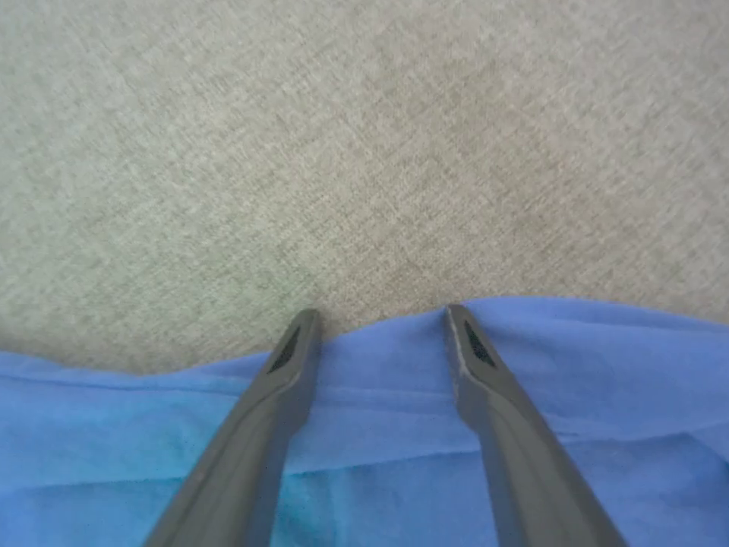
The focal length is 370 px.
Comparing how far the blue sleeve at (596,380) and the spot at (364,39) are from the camera, the nearer is the blue sleeve at (596,380).
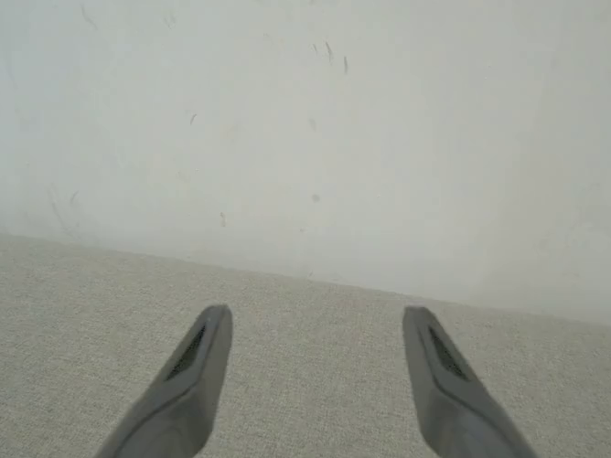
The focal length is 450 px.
Comparing how far the spot at (553,439) and the spot at (466,159) are from the camera, the nearer is the spot at (553,439).
